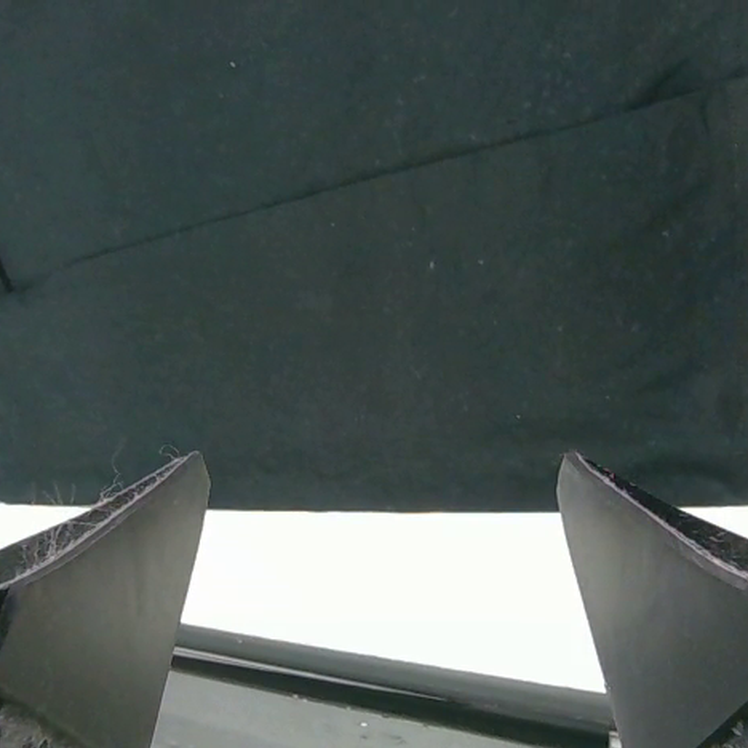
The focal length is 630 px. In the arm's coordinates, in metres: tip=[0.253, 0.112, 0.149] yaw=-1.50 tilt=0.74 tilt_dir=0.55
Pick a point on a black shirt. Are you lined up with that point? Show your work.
Black shirt: at (360, 240)
Going straight down, the gripper lands at: (504, 368)
Gap right in the picture: about -0.067 m
Gap up in the picture: about 0.055 m
Picture right, in the arm's axes = (cos(yaw), sin(yaw)) = (cos(-1.50), sin(-1.50)) = (0.071, -0.997)
Picture up, in the arm's axes = (-sin(yaw), cos(yaw)) = (0.997, 0.071)
Move = gap right * picture right + gap up * picture up = -0.067 * (0.071, -0.997) + 0.055 * (0.997, 0.071) = (0.050, 0.071) m
Target = tip + move = (0.253, 0.112) + (0.050, 0.071) = (0.303, 0.183) m
Length of the move = sqrt(0.050^2 + 0.071^2) = 0.087 m
Lined up (within 0.02 m)? 0.087 >= 0.02, so no
